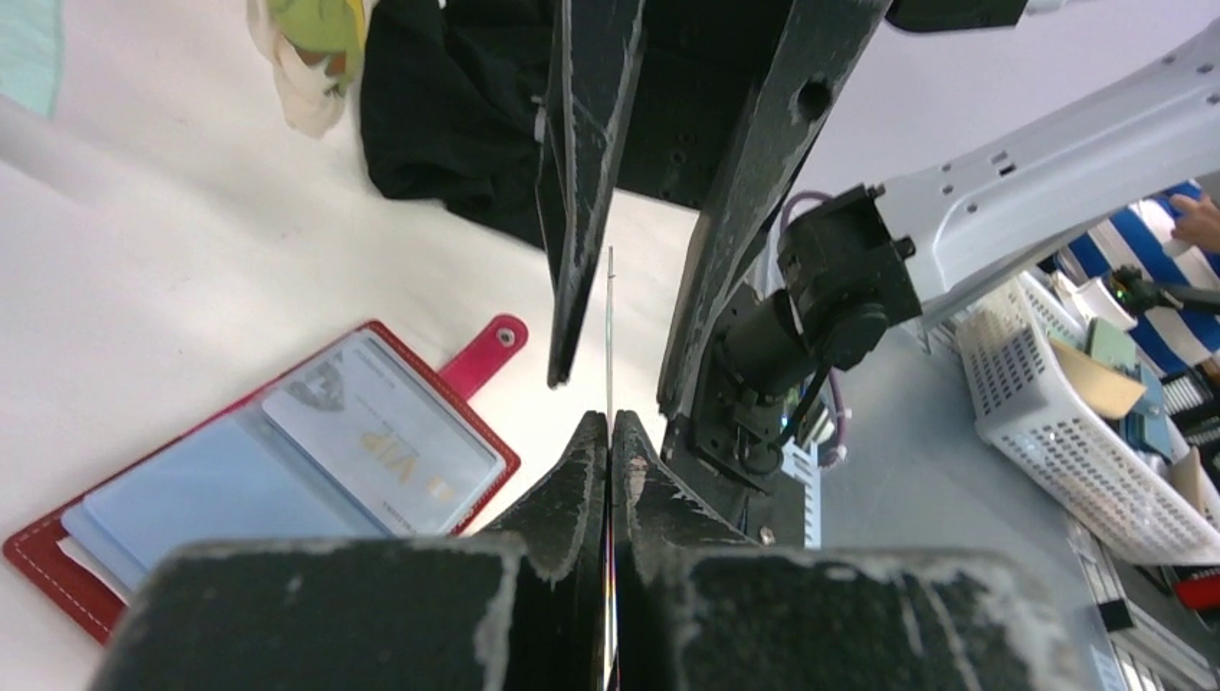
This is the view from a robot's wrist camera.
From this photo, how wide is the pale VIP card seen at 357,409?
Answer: 2.4 in.
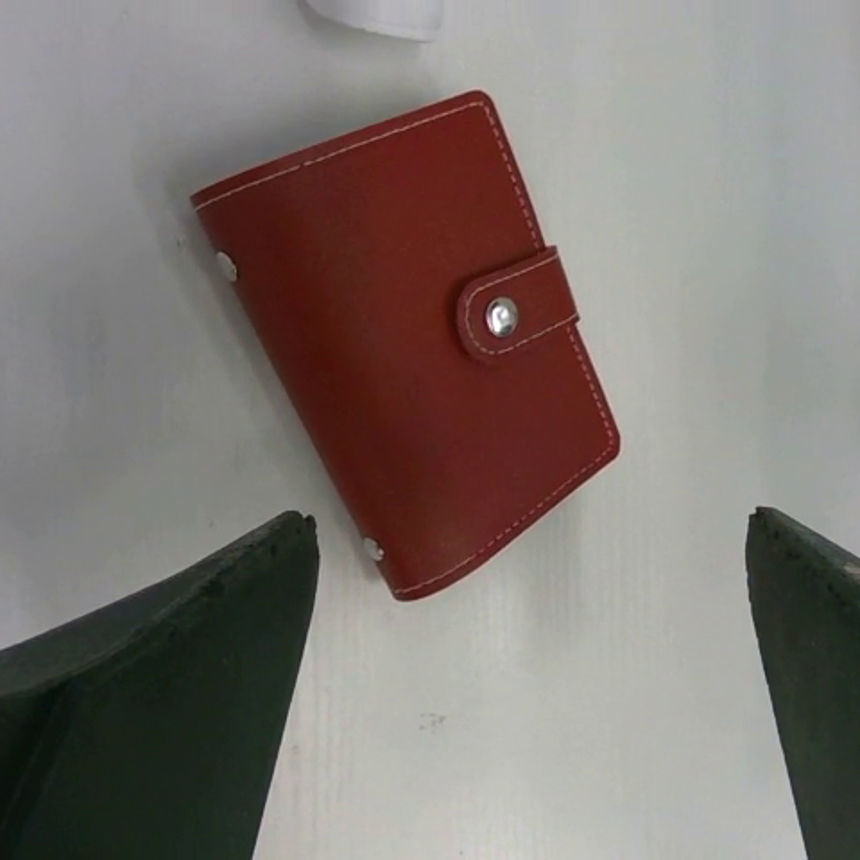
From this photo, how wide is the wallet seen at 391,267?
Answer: 3.0 in.
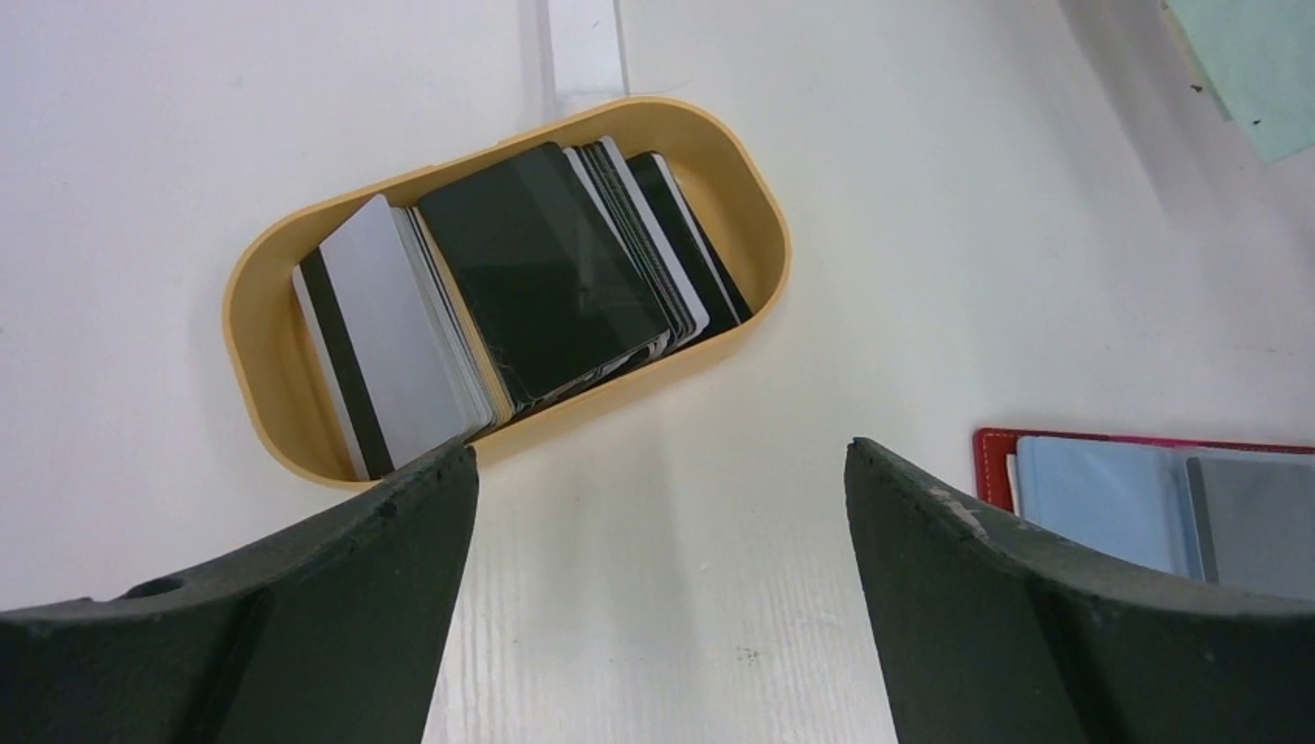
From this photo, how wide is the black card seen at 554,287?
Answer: 2.2 in.
